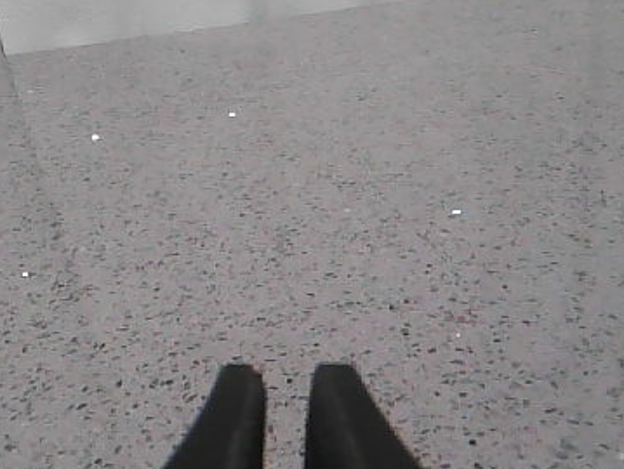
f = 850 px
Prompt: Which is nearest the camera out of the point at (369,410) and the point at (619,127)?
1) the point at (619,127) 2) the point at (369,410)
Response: 2

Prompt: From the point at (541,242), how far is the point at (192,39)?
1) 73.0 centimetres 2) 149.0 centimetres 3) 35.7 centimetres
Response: 3

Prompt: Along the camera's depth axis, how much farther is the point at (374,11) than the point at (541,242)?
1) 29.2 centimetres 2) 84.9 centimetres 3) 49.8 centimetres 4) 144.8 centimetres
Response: 1

